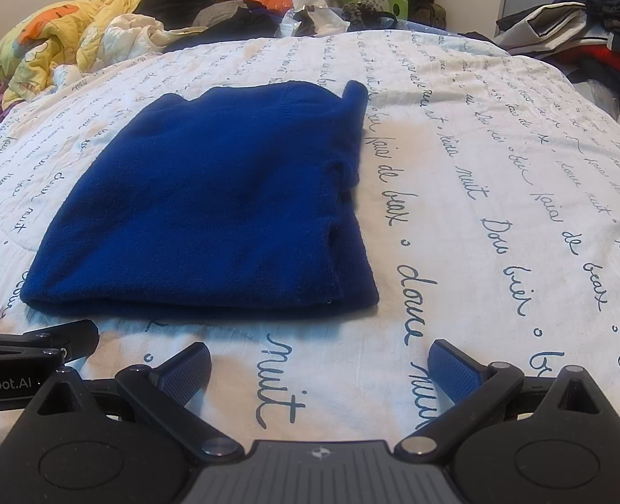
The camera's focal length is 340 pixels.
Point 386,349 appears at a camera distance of 15 cm.
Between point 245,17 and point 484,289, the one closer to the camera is point 484,289.
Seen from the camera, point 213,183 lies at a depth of 20 cm.
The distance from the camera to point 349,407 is 13 cm.
